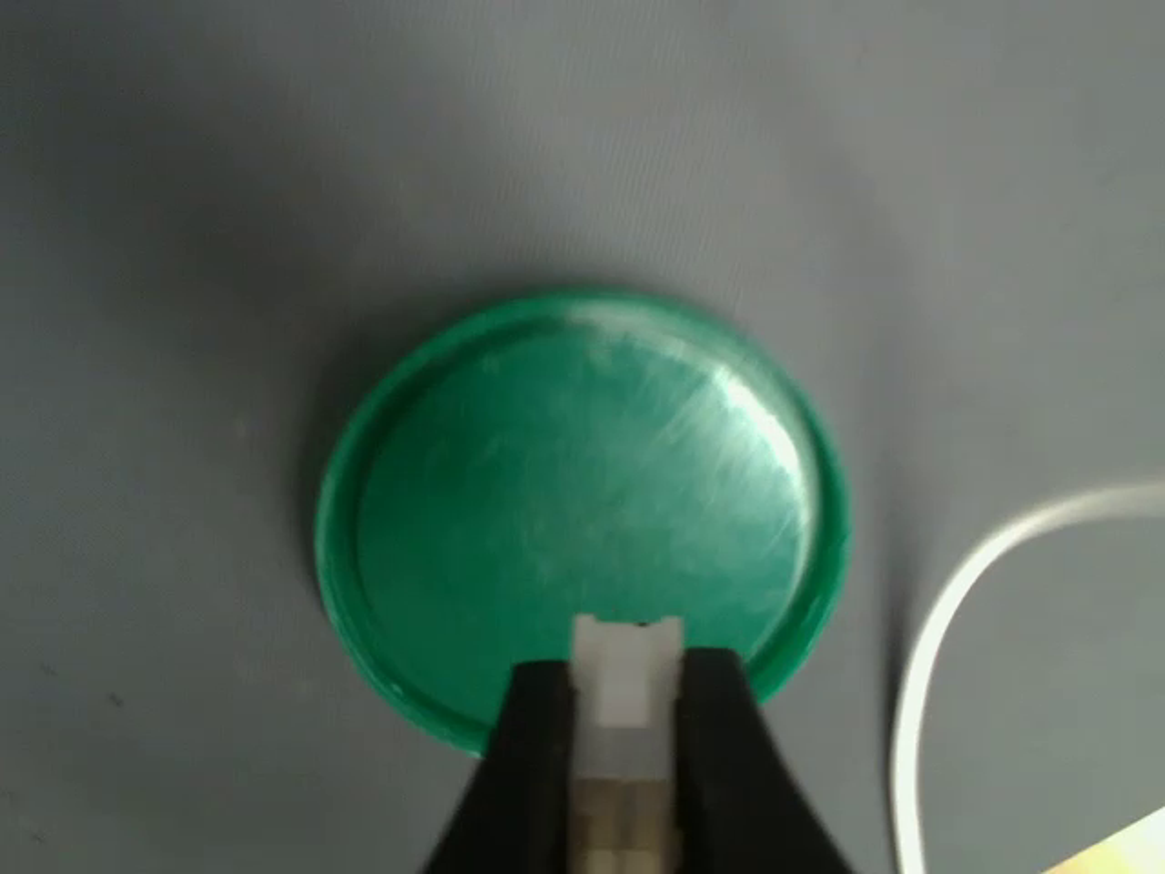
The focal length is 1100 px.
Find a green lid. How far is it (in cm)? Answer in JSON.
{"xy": [585, 450], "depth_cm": 17.7}
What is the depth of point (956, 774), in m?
0.207
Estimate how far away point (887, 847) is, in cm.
21.3
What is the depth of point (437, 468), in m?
0.177
